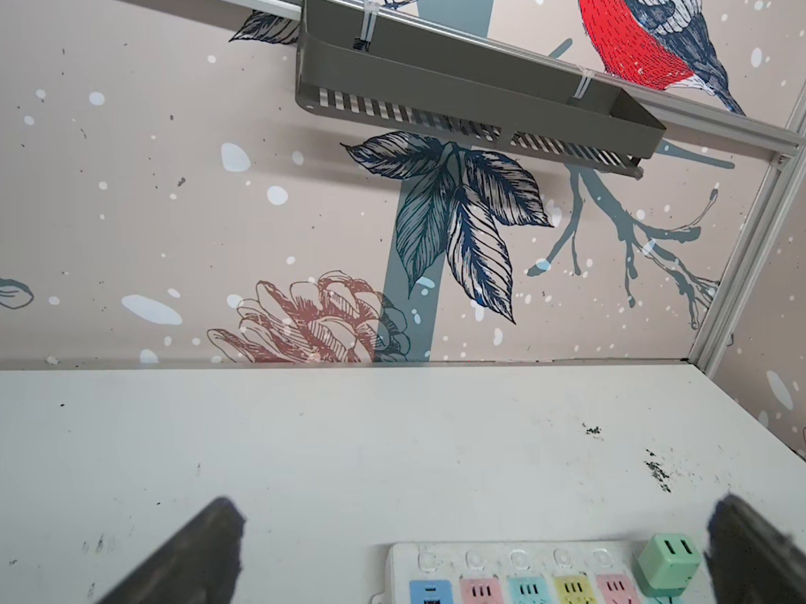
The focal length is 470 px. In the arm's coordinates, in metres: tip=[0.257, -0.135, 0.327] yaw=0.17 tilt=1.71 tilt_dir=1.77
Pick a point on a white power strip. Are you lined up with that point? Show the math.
White power strip: pixel (477, 602)
Spot straight below the gripper: below the image
Gap right in the image ≈ 0.079 m
Gap up in the image ≈ 0.201 m
Image right, in the arm's axes = (cos(yaw), sin(yaw)) = (cos(0.17), sin(0.17)) = (0.986, 0.169)
Image up, in the arm's axes = (-sin(yaw), cos(yaw)) = (-0.169, 0.986)
Move = gap right · image right + gap up · image up = 0.079 · (0.986, 0.169) + 0.201 · (-0.169, 0.986) = (0.044, 0.212) m
New position = tip + move = (0.257, -0.135) + (0.044, 0.212) = (0.301, 0.077) m
Distance to move = √(0.044² + 0.212²) = 0.217 m
Lined up (within 0.02 m)? 0.217 ≥ 0.02, so no
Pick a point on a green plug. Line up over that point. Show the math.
Green plug: pixel (669, 558)
Spot straight below the gripper: below the image
Gap right in the image ≈ 0.237 m
Gap up in the image ≈ 0.228 m
Image right, in the arm's axes = (cos(yaw), sin(yaw)) = (cos(0.17), sin(0.17)) = (0.986, 0.169)
Image up, in the arm's axes = (-sin(yaw), cos(yaw)) = (-0.169, 0.986)
Move = gap right · image right + gap up · image up = 0.237 · (0.986, 0.169) + 0.228 · (-0.169, 0.986) = (0.195, 0.265) m
New position = tip + move = (0.257, -0.135) + (0.195, 0.265) = (0.452, 0.130) m
Distance to move = √(0.195² + 0.265²) = 0.329 m
Lined up before moving (within 0.02 m)? 0.329 ≥ 0.02, so no
